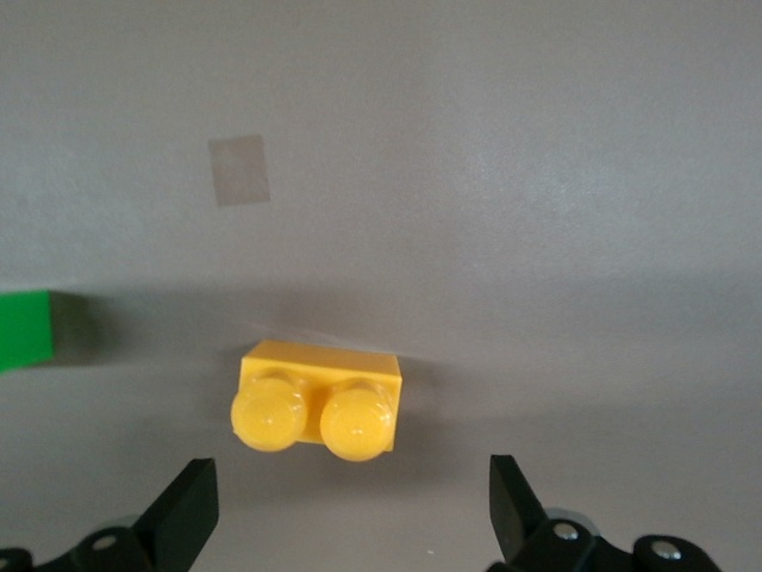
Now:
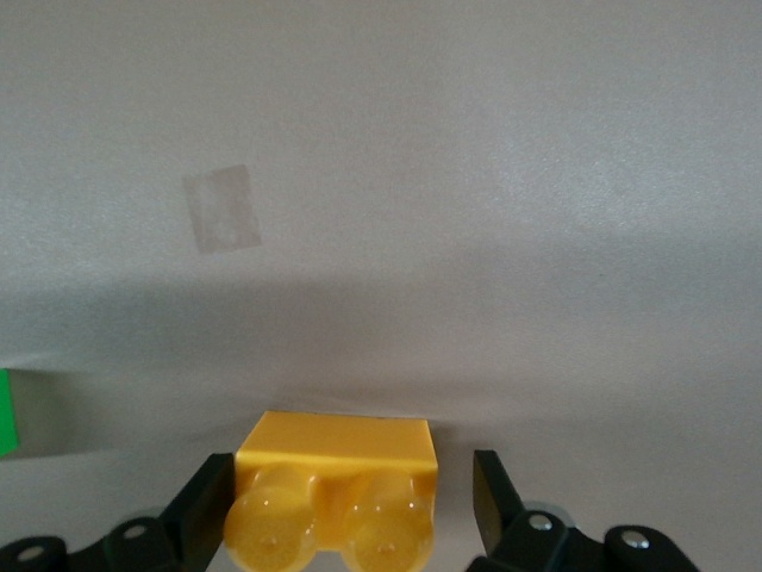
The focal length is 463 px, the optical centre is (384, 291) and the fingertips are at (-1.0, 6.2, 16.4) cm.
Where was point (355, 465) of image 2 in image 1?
[335, 373]
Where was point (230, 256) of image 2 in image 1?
[243, 209]
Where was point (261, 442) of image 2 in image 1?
[261, 354]
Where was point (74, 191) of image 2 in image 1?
[116, 145]
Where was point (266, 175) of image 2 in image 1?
[277, 145]
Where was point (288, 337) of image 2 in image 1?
[287, 280]
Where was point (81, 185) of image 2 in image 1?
[122, 140]
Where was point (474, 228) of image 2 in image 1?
[444, 199]
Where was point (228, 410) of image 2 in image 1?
[232, 337]
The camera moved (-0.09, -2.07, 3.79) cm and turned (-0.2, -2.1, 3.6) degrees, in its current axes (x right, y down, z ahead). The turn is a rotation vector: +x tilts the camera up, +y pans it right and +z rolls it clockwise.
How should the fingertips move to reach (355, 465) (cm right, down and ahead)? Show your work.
In image 1: (335, 373)
Lens distortion: small
With the camera's turn undone = (335, 373) rotated by (0.2, 2.1, -3.6) degrees = (357, 373)
Disparity in y = 373 - 465 = -92 px
Pixels from centre = 373 - 291 = 82 px
Depth = (focal length · move down - pixels from centre · move ahead) / disparity = (463 · (-2.07) - 82 · 3.79) / (-92) = (-958.41 - 310.78) / (-92) = -1269.19 / (-92) = 13.8 cm
Right of the camera = (x - centre x) · depth / focal length = (355 - 384) · 13.8 / 463 = -0.9 cm
Down from the camera = (y - centre y) · depth / focal length = (465 - 291) · 13.8 / 463 = 5.2 cm
From the fingertips = (right, down, depth) - fingertips = (-0.9, 5.2, 13.8) - (-1.0, 6.2, 16.4) = (0.1, -1.0, -2.6) cm
Between the fingers? maybe
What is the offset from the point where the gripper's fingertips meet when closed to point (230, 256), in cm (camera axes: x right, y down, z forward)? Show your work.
In image 1: (243, 209)
Lens distortion: small
With the camera's turn undone = (243, 209) rotated by (0.2, 2.1, -3.6) degrees = (256, 217)
Disparity in y = 217 - 256 = -39 px
Pixels from centre = 217 - 291 = -74 px
Depth = (focal length · move down - pixels from centre · move ahead) / disparity = (463 · (-2.07) - (-74) · 3.79) / (-39) = (-958.41 - (-280.46)) / (-39) = -677.95 / (-39) = 17.4 cm
Right of the camera = (x - centre x) · depth / focal length = (230 - 384) · 17.4 / 463 = -5.8 cm
Down from the camera = (y - centre y) · depth / focal length = (256 - 291) · 17.4 / 463 = -1.3 cm
From the fingertips = (right, down, depth) - fingertips = (-5.8, -1.3, 17.4) - (-1.0, 6.2, 16.4) = (-4.8, -7.5, 1.0) cm
Between the fingers? no
